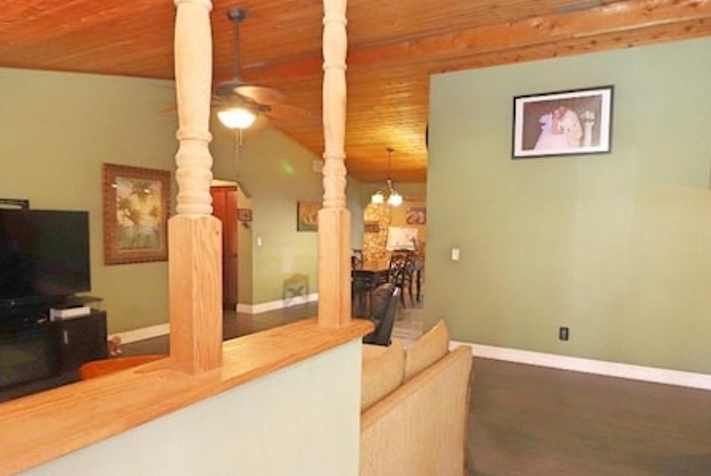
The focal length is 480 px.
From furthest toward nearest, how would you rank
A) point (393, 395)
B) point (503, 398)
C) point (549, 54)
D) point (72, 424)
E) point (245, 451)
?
point (549, 54) > point (503, 398) > point (393, 395) > point (245, 451) > point (72, 424)

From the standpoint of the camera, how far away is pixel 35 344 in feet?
13.8

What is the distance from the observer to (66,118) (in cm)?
497

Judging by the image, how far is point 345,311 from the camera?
1402 mm

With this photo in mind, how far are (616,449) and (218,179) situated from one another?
604 centimetres

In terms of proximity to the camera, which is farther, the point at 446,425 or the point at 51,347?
the point at 51,347

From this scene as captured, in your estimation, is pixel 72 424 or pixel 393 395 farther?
pixel 393 395

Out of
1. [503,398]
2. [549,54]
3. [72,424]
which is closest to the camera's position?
[72,424]

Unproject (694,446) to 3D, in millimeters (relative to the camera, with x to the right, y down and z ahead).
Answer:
(2115, 1300, 2831)

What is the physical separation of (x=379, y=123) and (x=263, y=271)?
295 centimetres

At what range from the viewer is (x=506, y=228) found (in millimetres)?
4825

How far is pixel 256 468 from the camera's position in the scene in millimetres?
1025

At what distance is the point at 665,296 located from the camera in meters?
4.10

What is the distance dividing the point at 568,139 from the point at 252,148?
465 centimetres

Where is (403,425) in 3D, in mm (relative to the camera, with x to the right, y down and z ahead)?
(178, 695, 1725)

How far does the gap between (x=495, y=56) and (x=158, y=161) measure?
397 centimetres

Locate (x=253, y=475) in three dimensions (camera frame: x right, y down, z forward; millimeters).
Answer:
(-219, 514, 1016)

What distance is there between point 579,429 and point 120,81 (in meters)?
5.55

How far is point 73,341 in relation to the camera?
174 inches

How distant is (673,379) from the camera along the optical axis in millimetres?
4014

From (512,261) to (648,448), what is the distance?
2.24 metres

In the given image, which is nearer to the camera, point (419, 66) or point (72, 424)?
point (72, 424)

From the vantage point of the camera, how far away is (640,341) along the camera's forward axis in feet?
13.7
